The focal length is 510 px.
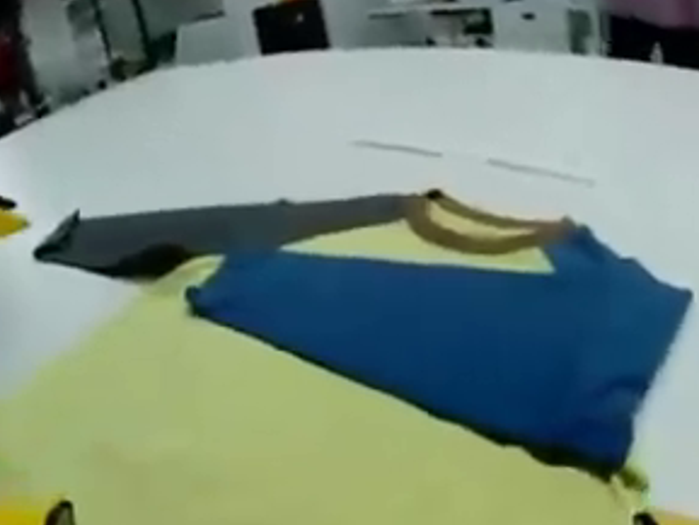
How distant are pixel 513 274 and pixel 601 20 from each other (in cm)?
220.4

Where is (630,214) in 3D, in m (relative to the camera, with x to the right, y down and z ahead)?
(0.228, -0.040, 0.372)

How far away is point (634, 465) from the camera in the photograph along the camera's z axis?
7.28 inches

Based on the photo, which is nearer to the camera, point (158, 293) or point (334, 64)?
point (158, 293)

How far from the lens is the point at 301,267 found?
370 mm

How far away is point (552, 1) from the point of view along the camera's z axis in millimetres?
2060

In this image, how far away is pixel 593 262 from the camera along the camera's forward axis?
12.42 inches

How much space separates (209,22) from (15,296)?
5.696 feet

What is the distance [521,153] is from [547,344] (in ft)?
0.999

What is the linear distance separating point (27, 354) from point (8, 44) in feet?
17.231

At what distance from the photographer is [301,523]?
19.9 cm

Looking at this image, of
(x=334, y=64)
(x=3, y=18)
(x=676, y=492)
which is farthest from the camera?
(x=3, y=18)

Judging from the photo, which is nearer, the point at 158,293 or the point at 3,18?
the point at 158,293

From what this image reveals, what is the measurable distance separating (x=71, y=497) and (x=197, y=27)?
198.9 cm

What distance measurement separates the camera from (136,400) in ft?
0.926

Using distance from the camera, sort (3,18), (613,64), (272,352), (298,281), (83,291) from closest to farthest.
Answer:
(272,352) < (298,281) < (83,291) < (613,64) < (3,18)

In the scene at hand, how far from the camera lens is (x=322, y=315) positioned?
12.50 inches

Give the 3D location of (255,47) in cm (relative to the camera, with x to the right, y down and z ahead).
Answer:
(-59.7, -138.2, 304.4)

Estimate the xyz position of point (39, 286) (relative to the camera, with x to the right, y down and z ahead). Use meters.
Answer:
(-0.304, 0.022, 0.439)

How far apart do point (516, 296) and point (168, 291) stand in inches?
10.02

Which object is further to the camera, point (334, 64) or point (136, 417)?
point (334, 64)

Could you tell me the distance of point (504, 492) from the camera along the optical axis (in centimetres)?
19.5

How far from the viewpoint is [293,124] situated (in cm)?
73.8
